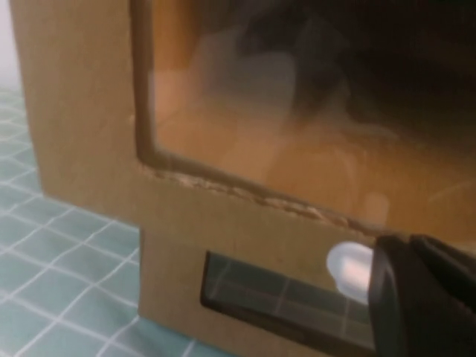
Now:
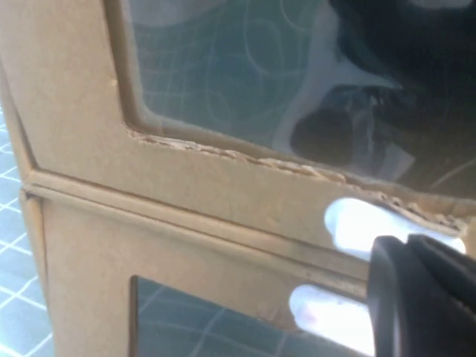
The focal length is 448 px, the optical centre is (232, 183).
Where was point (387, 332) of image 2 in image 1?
on the gripper
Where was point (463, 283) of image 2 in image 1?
on the gripper
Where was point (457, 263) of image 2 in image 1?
on the gripper
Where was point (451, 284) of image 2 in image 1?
on the gripper
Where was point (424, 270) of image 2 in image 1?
on the gripper
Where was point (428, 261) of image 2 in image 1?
on the gripper
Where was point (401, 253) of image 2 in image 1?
on the gripper
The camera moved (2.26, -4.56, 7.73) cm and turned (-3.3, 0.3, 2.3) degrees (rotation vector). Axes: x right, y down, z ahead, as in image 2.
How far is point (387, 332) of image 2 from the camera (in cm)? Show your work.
Same point in image 1: it moves with the camera, so can't triangulate
Depth by eye ≈ 10.0 cm
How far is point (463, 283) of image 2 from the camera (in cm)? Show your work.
Same point in image 1: it moves with the camera, so can't triangulate
Depth by eye ≈ 7.6 cm
